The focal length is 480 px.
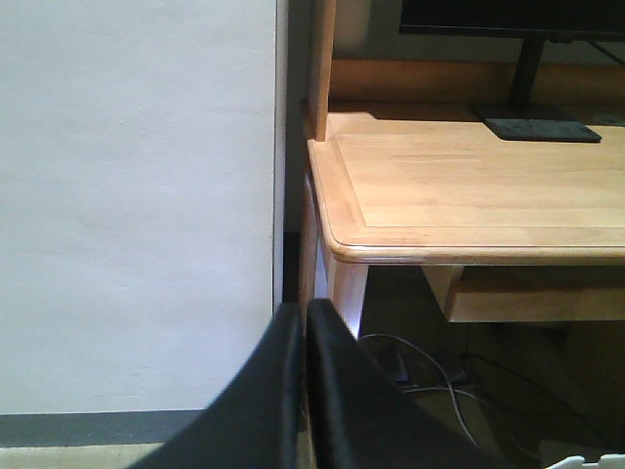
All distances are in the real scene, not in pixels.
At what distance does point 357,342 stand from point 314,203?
54.0 cm

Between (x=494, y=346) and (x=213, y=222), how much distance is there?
1.002 meters

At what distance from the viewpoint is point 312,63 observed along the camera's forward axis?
76.7 centimetres

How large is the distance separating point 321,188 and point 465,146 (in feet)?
0.924

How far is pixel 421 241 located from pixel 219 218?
0.394 meters

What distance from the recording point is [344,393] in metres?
0.078

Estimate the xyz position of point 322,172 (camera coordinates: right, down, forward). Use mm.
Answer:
(27, -58, 662)

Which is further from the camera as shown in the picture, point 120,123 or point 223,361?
point 223,361

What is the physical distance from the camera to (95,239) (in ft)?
2.671

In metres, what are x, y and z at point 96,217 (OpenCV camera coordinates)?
(-0.338, 0.005, 0.794)

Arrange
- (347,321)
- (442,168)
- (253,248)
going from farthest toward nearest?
(253,248)
(442,168)
(347,321)

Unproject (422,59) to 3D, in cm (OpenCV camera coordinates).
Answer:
(23.2, -30.3, 94.7)

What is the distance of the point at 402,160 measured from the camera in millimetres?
706

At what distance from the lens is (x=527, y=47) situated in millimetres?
862

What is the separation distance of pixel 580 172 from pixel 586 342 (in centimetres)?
83.6

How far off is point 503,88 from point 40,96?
812 mm

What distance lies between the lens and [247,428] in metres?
0.067

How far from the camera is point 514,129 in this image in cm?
82.2

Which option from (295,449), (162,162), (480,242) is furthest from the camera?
(162,162)

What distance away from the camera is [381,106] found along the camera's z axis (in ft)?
3.062

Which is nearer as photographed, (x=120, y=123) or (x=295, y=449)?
(x=295, y=449)

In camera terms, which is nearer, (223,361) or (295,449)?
(295,449)

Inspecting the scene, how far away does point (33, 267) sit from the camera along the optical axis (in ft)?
2.735
